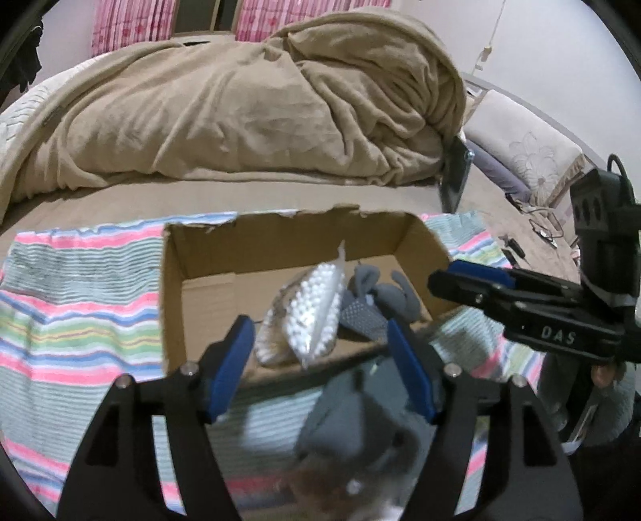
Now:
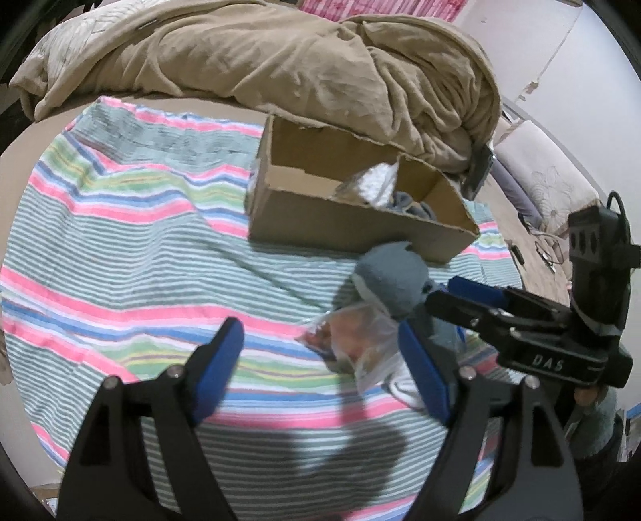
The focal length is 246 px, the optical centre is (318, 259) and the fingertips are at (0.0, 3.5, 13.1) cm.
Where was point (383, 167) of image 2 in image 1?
[321, 273]
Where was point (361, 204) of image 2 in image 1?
[295, 368]
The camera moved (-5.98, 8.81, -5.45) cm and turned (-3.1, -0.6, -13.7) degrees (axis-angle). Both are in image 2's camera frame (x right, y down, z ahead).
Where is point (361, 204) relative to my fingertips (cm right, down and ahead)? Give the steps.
Same point in image 1: (295, 368)
Lens distortion: small
Without the rotation = (295, 368) rotated by (3.1, 0.6, 13.7) degrees = (275, 344)
Parallax in y = 344 - 204 = 140 px
Pixels from centre = 344 - 259 = 85 px
Depth = (focal length * move down - pixels from centre * move ahead) / parallax = (246 * 8.81 - 85 * (-5.45)) / 140 = (2167.26 - (-463.25)) / 140 = 2630.51 / 140 = 18.8 cm
Right of the camera = (x - centre x) * depth / focal length = (361 - 318) * 18.8 / 246 = 3.3 cm
Down from the camera = (y - centre y) * depth / focal length = (204 - 259) * 18.8 / 246 = -4.2 cm
From the fingertips = (right, down, depth) - fingertips = (3.3, -4.2, 18.8) - (0.0, 3.5, 13.1) = (3.3, -7.7, 5.7) cm
Between the fingers? no
